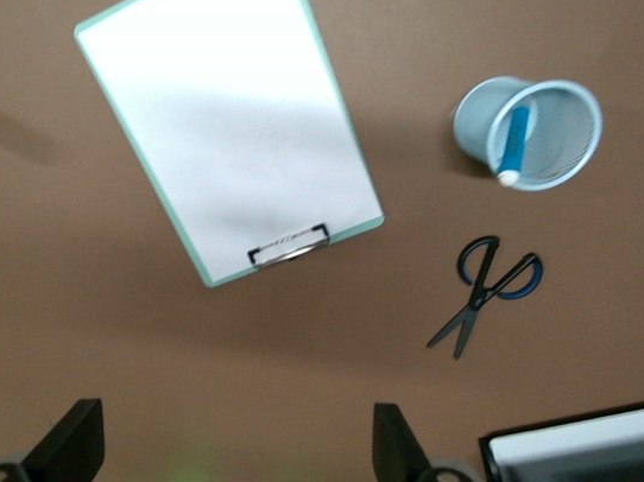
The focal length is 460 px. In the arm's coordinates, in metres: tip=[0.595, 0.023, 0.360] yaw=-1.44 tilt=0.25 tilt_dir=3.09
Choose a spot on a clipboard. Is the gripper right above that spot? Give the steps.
Clipboard: pixel (210, 65)
Where the gripper would land: (274, 185)
Offset right in the picture: about -0.062 m
Offset up in the picture: about 0.123 m
Picture right, in the arm's axes = (cos(yaw), sin(yaw)) = (cos(-1.44), sin(-1.44)) = (0.130, -0.991)
Picture up, in the arm's axes = (-sin(yaw), cos(yaw)) = (0.991, 0.130)
Move = offset right * picture right + offset up * picture up = -0.062 * (0.130, -0.991) + 0.123 * (0.991, 0.130) = (0.114, 0.077) m
Goal = tip + move = (0.595, 0.023) + (0.114, 0.077) = (0.709, 0.100) m
Distance to move = sqrt(0.114^2 + 0.077^2) = 0.138 m
Lined up (within 0.02 m)? 0.138 >= 0.02, so no
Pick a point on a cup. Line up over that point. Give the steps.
Cup: pixel (563, 125)
Where the gripper would land: (274, 185)
Offset right in the picture: about 0.264 m
Offset up in the picture: about 0.070 m
Picture right, in the arm's axes = (cos(yaw), sin(yaw)) = (cos(-1.44), sin(-1.44)) = (0.130, -0.991)
Picture up, in the arm's axes = (-sin(yaw), cos(yaw)) = (0.991, 0.130)
Move = offset right * picture right + offset up * picture up = 0.264 * (0.130, -0.991) + 0.070 * (0.991, 0.130) = (0.104, -0.253) m
Goal = tip + move = (0.595, 0.023) + (0.104, -0.253) = (0.699, -0.230) m
Distance to move = sqrt(0.104^2 + (-0.253)^2) = 0.274 m
Lined up to begin with (within 0.02 m)? 0.274 >= 0.02, so no
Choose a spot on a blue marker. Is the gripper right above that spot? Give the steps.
Blue marker: pixel (509, 173)
Where the gripper would land: (274, 185)
Offset right in the picture: about 0.195 m
Offset up in the picture: about 0.037 m
Picture right, in the arm's axes = (cos(yaw), sin(yaw)) = (cos(-1.44), sin(-1.44)) = (0.130, -0.991)
Picture up, in the arm's axes = (-sin(yaw), cos(yaw)) = (0.991, 0.130)
Move = offset right * picture right + offset up * picture up = 0.195 * (0.130, -0.991) + 0.037 * (0.991, 0.130) = (0.062, -0.188) m
Goal = tip + move = (0.595, 0.023) + (0.062, -0.188) = (0.657, -0.165) m
Distance to move = sqrt(0.062^2 + (-0.188)^2) = 0.198 m
Lined up (within 0.02 m)? 0.198 >= 0.02, so no
